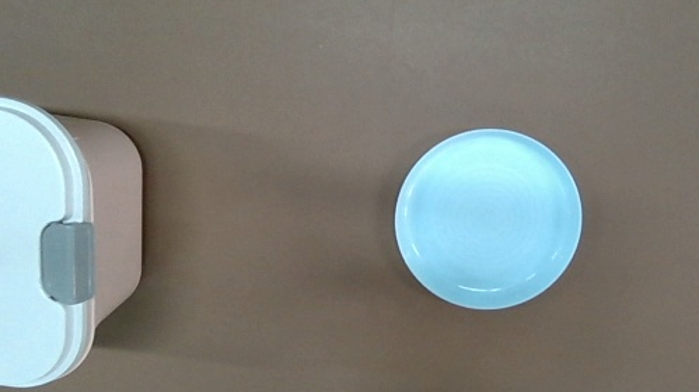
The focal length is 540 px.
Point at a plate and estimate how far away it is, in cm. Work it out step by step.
Pixel: (490, 206)
Endpoints: (395, 219), (580, 219)
Size in pixels = 580 - 395 = 185 px
Physical size ~ 18.1 cm
Distance = focal length * physical size / size in pixels = 540 * 18.1 / 185 = 52.8 cm
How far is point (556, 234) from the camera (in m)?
0.541
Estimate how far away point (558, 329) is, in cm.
57.3
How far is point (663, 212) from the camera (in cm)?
53.9
